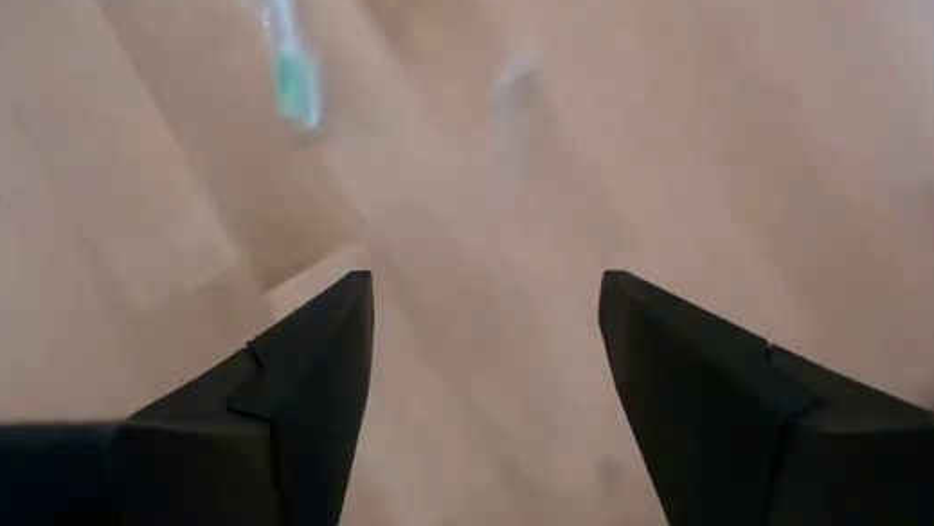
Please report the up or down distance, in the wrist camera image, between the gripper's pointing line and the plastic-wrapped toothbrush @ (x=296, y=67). Looking through the wrist camera, the vertical separation between the gripper's forward line and the plastic-wrapped toothbrush @ (x=296, y=67) is 21 mm up.
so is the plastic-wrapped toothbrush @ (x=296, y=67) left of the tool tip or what yes
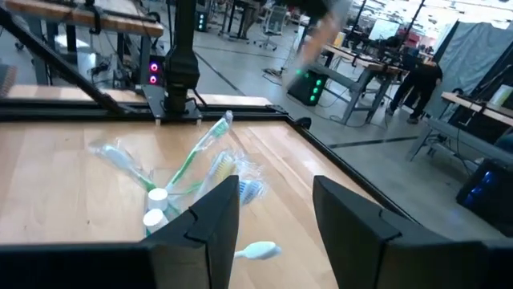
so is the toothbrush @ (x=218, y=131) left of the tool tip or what yes
